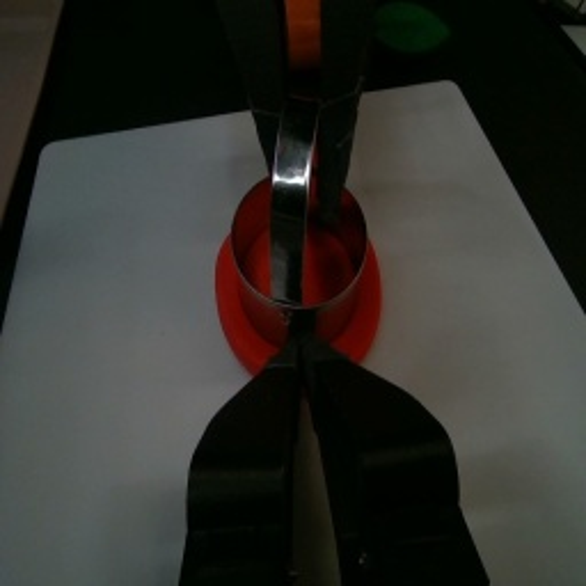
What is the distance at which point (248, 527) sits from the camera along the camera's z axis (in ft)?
0.231

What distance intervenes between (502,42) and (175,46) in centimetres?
25.2

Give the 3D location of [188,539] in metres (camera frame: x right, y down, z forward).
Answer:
(-0.021, 0.036, 0.070)

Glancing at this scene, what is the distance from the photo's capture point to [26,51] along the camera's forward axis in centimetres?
26.1

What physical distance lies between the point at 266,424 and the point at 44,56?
294mm

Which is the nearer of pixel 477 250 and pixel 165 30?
pixel 477 250

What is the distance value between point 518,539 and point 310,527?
7.7cm

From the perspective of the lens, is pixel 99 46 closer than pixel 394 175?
No

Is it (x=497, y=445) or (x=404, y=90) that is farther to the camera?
(x=404, y=90)

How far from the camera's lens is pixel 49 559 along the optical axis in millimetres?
127

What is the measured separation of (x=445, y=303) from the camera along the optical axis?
173 millimetres

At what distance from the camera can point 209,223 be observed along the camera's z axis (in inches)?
7.59

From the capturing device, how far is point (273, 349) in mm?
139

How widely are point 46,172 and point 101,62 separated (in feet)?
0.290

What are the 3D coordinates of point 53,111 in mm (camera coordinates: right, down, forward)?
(-160, -93, 234)

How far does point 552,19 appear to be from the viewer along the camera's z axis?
289 mm

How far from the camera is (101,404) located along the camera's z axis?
151mm

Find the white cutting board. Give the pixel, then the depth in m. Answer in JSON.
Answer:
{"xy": [115, 275], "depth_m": 0.178}
